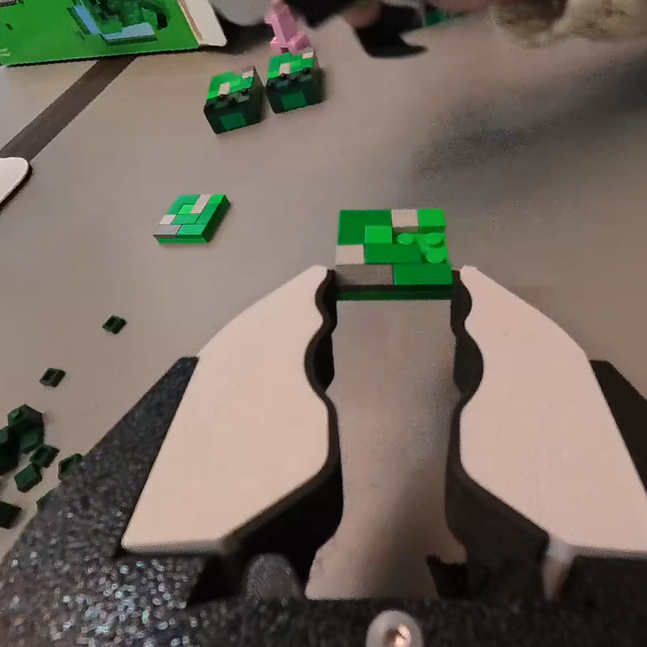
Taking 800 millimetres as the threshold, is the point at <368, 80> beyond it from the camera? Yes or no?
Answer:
No.
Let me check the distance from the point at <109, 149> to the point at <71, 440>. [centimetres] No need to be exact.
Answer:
24 centimetres or so.
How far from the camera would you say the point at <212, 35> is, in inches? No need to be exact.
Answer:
The camera is 16 inches from the point at <212, 35>.
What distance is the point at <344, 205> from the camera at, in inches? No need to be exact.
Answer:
10 inches or so.
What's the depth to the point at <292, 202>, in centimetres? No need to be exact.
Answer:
It's roughly 27 centimetres from the lens.
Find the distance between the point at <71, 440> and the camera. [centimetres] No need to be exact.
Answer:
Looks like 22 centimetres.
